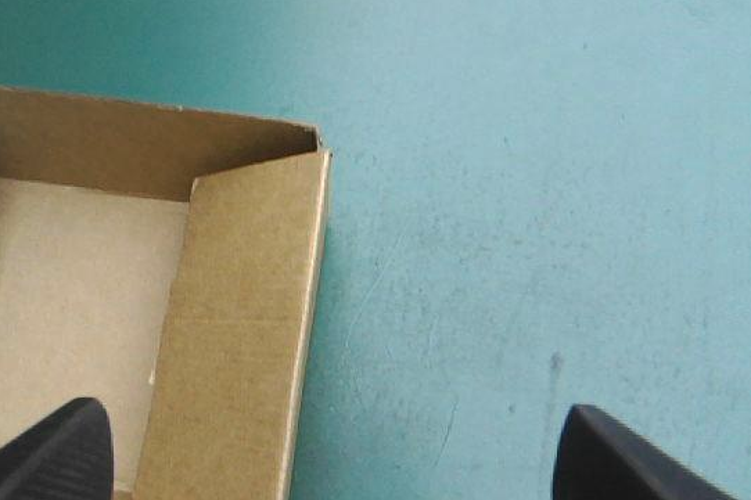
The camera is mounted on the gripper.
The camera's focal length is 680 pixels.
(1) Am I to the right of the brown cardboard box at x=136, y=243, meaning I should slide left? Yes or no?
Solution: yes
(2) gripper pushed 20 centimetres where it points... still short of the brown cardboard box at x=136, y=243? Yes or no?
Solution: yes
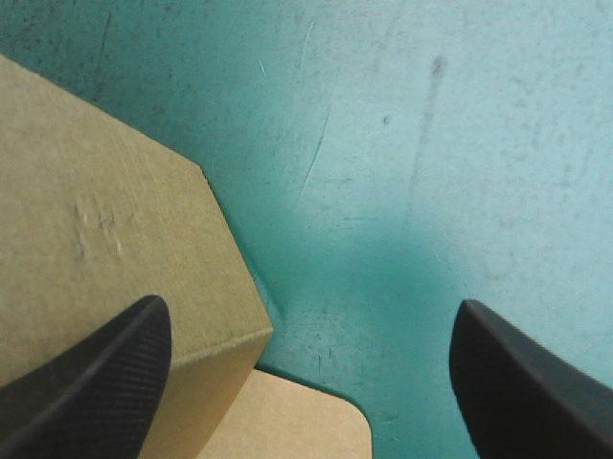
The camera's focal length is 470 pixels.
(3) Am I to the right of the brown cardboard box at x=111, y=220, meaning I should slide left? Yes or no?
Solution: yes
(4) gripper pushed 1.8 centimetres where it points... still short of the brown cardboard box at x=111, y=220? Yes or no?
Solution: yes
